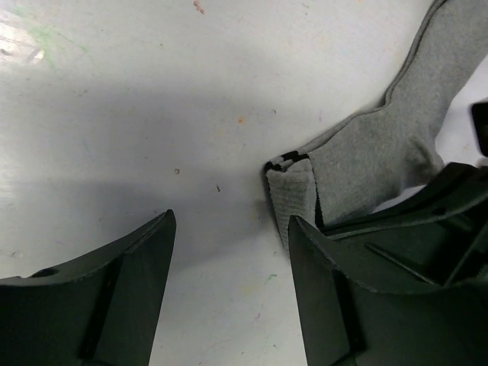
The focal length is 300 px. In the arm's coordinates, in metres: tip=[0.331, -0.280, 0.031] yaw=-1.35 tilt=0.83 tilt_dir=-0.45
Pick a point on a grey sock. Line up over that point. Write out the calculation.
Grey sock: at (378, 152)
Spot straight below the gripper: (212, 209)
Gap right in the picture ≈ 0.130 m
Gap up in the picture ≈ 0.022 m
Picture right, in the arm's axes = (cos(yaw), sin(yaw)) = (cos(-1.35), sin(-1.35)) = (0.219, -0.976)
Picture up, in the arm's axes = (-sin(yaw), cos(yaw)) = (0.976, 0.219)
Move = gap right * picture right + gap up * picture up = 0.130 * (0.219, -0.976) + 0.022 * (0.976, 0.219) = (0.050, -0.122) m
Target = tip + move = (0.331, -0.280) + (0.050, -0.122) = (0.381, -0.402) m
Length of the move = sqrt(0.050^2 + (-0.122)^2) = 0.132 m
Lined up before moving (within 0.02 m)? 0.132 >= 0.02, so no
